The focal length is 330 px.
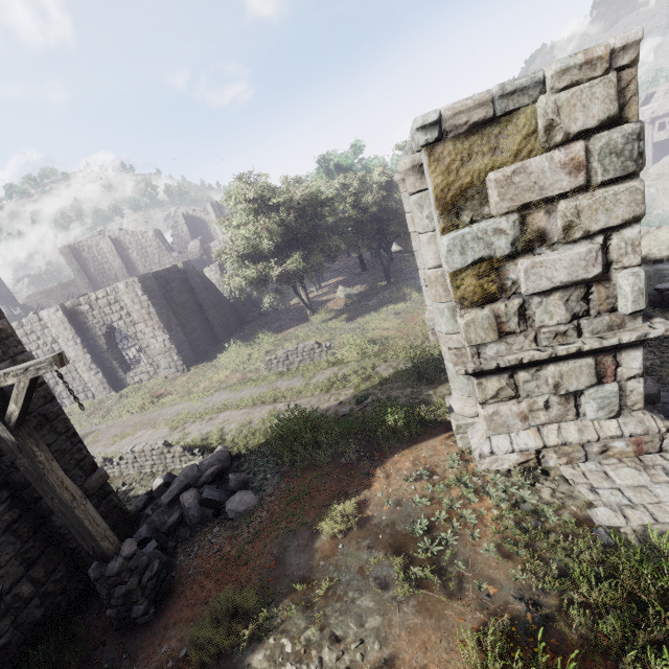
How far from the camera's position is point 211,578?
599 cm

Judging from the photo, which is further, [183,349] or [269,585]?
[183,349]

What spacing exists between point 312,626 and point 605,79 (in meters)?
7.83

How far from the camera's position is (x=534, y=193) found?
452 cm

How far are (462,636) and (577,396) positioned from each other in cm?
398

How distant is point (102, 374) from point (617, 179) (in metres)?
23.5

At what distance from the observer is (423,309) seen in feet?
53.0

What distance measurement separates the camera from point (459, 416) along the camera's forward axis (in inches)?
270

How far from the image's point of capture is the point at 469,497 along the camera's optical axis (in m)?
5.77

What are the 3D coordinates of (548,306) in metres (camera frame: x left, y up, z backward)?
(-3.29, 0.43, -5.14)

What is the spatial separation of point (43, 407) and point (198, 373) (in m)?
11.8

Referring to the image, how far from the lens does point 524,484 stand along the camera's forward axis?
5.75 meters

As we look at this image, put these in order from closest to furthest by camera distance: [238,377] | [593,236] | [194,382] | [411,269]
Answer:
[593,236]
[238,377]
[194,382]
[411,269]

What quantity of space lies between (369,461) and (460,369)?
3.20 metres

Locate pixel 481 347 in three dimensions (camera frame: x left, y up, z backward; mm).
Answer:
(-2444, -217, -5566)

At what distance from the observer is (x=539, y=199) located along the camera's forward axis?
4.53 metres

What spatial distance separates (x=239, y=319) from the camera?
1132 inches

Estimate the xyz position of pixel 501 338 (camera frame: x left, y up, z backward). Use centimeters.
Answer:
(-272, -6, -545)

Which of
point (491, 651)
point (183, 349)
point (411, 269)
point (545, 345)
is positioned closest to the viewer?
point (491, 651)

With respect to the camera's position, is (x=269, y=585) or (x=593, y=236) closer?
(x=593, y=236)

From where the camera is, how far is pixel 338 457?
26.0 feet

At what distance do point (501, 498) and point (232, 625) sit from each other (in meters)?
4.63
